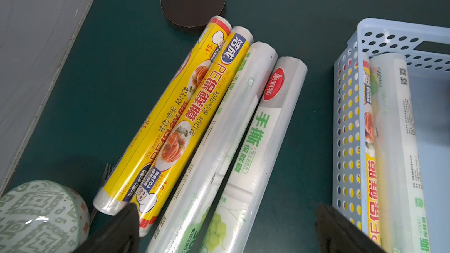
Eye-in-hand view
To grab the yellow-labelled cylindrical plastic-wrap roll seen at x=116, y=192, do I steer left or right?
Left
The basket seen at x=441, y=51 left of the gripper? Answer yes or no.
No
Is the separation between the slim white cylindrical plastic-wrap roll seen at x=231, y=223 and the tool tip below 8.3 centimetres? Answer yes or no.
No
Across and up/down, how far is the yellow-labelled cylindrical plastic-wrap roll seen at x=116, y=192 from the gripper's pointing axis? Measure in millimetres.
Left by 142 millimetres / down by 106 millimetres
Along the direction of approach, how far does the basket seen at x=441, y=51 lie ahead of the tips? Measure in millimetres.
205 millimetres
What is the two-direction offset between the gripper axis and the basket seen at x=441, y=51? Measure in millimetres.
Right by 297 millimetres / up by 37 millimetres
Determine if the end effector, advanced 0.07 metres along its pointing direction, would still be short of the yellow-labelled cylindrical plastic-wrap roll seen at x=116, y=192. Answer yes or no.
Yes
